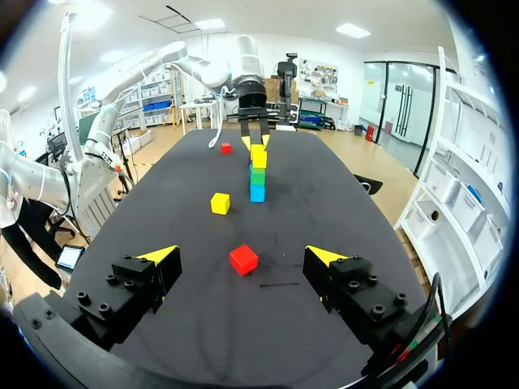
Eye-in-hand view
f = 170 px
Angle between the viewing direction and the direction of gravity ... 53°
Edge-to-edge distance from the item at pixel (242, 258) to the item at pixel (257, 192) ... 14.4 centimeters
